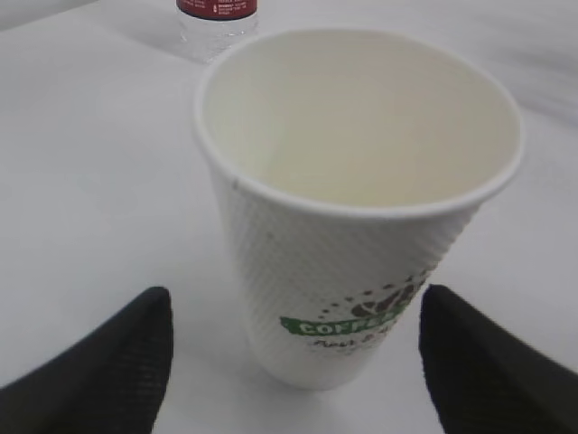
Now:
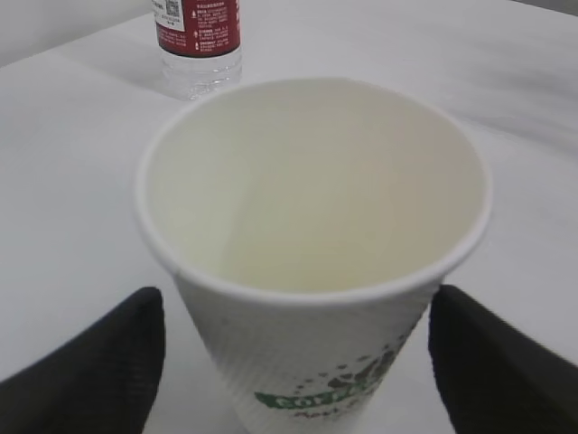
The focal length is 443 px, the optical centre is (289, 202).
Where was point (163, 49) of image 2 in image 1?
[182, 11]
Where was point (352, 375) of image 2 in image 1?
[374, 304]
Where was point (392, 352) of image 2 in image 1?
[412, 288]
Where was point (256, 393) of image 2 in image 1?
[281, 318]
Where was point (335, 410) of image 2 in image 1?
[351, 342]
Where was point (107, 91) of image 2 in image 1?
[124, 52]
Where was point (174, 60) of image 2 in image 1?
[192, 22]
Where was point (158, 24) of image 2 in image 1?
out of view
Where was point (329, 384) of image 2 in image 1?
[352, 311]
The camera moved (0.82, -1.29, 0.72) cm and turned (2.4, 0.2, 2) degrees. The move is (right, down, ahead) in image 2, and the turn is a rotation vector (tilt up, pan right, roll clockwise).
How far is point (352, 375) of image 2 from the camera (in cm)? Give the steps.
Same point in image 1: (374, 304)
Lens distortion: small
Without the rotation = (374, 304) rotated by (-2.4, -0.2, -2) degrees = (377, 321)
Shift in y = 321 - 375 = -54 px
Pixels from centre = 321 - 202 = 119 px
Depth = (focal length * move down - pixels from centre * move ahead) / shift = (443 * (-1.29) - 119 * 0.72) / (-54) = (-571.47 - 85.68) / (-54) = -657.15 / (-54) = 12.2 cm
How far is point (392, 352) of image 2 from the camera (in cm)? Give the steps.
Same point in image 1: (412, 288)
Lens distortion: small
Without the rotation = (412, 288) rotated by (-2.4, -0.2, -2) degrees = (415, 303)
Shift in y = 303 - 352 = -49 px
Pixels from centre = 303 - 202 = 101 px
Depth = (focal length * move down - pixels from centre * move ahead) / shift = (443 * (-1.29) - 101 * 0.72) / (-49) = (-571.47 - 72.72) / (-49) = -644.19 / (-49) = 13.1 cm
